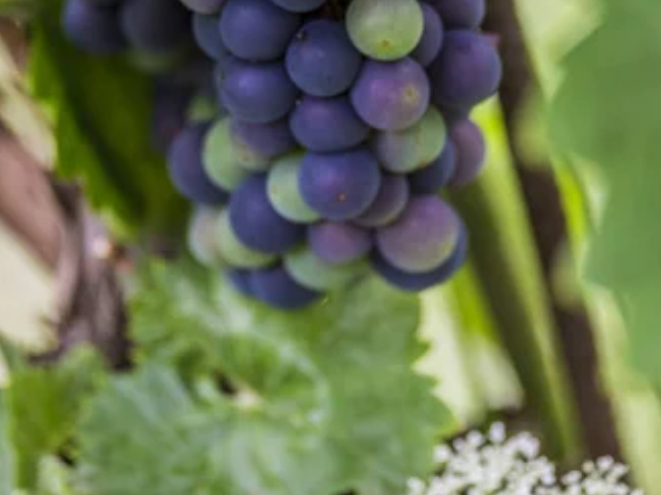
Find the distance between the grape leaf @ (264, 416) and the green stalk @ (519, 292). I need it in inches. Approximately 3.0 in.
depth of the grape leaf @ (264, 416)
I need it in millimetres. Approximately 464 mm.
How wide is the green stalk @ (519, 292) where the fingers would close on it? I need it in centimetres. Approximately 1.3 cm.
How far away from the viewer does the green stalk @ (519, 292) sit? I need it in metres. Approximately 0.500 m.
